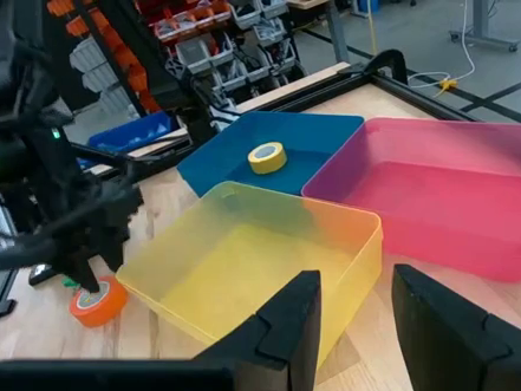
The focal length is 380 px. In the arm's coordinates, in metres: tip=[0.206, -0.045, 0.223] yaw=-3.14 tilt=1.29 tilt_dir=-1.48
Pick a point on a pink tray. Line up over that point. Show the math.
Pink tray: pixel (454, 178)
Spot straight below the gripper: below the image
Offset right in the image ~ 0.105 m
Offset up in the image ~ 0.351 m
Image right, in the arm's axes = (cos(yaw), sin(yaw)) = (cos(-3.14), sin(-3.14)) = (-1.000, -0.002)
Image up, in the arm's axes = (-sin(yaw), cos(yaw)) = (0.002, -1.000)
Move = offset right * image right + offset up * image up = 0.105 * (-1.000, -0.002) + 0.351 * (0.002, -1.000) = (-0.104, -0.351) m
Target = tip + move = (0.206, -0.045) + (-0.104, -0.351) = (0.102, -0.396) m
Length of the move = sqrt((-0.104)**2 + (-0.351)**2) = 0.366 m
Lined up before moving (within 0.02 m)? 0.366 >= 0.02, so no
